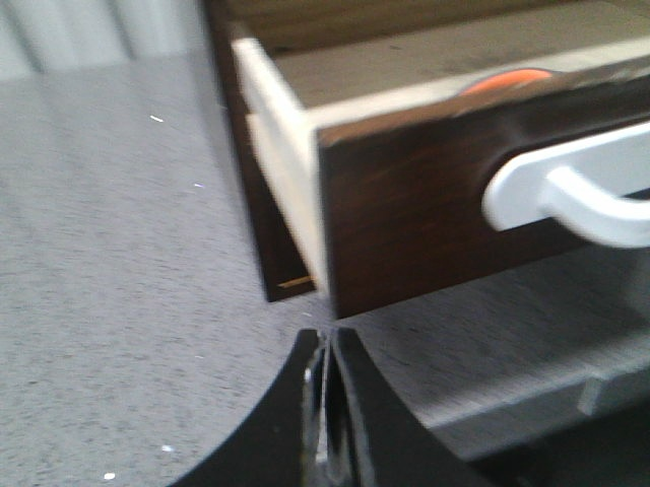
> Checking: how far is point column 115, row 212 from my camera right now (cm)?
It's 44 cm away.
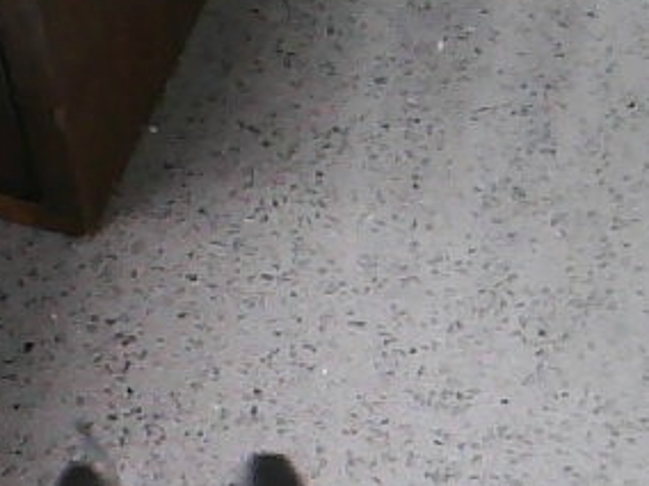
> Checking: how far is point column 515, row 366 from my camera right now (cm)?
It's 29 cm away.
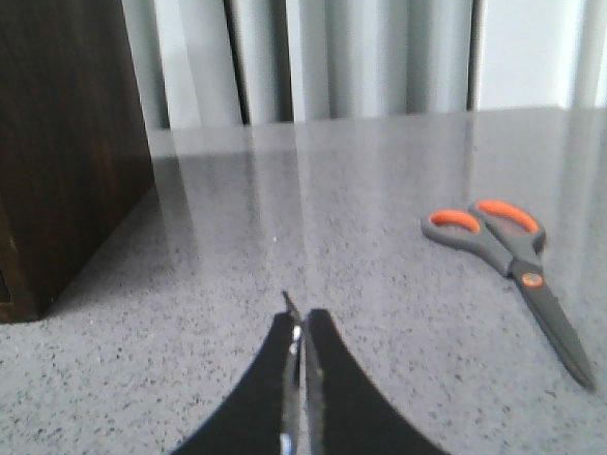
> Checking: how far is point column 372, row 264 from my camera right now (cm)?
It's 34 cm away.
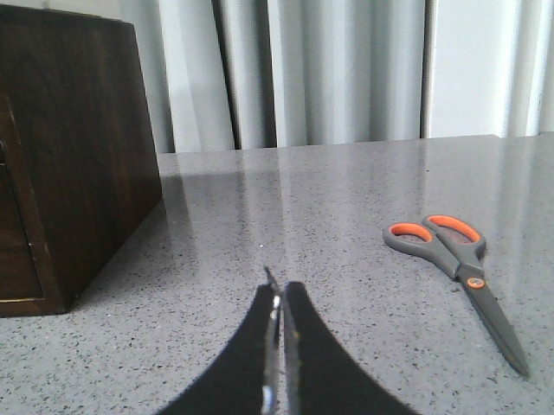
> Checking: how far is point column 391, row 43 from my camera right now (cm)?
It's 71 cm away.
